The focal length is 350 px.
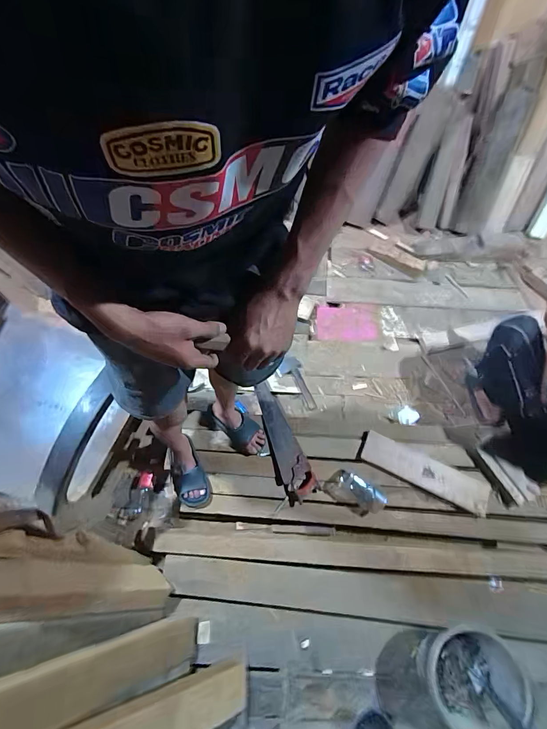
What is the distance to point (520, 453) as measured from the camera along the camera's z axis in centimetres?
135.3

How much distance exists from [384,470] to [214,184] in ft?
4.02

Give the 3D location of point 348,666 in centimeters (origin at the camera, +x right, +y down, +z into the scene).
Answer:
(24.8, 100.7, 112.1)

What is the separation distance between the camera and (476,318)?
5.767 feet

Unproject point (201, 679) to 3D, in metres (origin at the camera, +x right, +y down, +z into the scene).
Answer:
(-0.207, 0.908, 0.956)

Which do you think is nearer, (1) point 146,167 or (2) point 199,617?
(1) point 146,167

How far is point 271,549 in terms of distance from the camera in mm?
1239

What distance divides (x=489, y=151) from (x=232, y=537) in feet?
7.23

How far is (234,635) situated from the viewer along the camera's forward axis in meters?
1.14

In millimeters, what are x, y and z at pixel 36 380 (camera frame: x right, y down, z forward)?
(-711, 51, 1037)

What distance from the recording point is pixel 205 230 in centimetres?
29.4

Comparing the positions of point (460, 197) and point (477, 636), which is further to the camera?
point (460, 197)

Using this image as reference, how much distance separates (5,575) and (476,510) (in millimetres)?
1403

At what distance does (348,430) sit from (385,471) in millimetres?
239

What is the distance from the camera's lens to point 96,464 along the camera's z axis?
1000 millimetres

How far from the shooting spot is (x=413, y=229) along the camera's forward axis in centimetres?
199.3

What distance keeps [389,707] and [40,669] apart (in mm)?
999

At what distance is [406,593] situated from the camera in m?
1.12

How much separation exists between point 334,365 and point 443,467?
0.61 metres

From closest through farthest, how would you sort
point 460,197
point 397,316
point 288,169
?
point 288,169
point 397,316
point 460,197

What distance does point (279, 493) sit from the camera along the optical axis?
4.014 ft

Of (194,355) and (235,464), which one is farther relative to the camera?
(235,464)

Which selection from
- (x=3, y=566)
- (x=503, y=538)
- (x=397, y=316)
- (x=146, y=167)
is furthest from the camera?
(x=397, y=316)
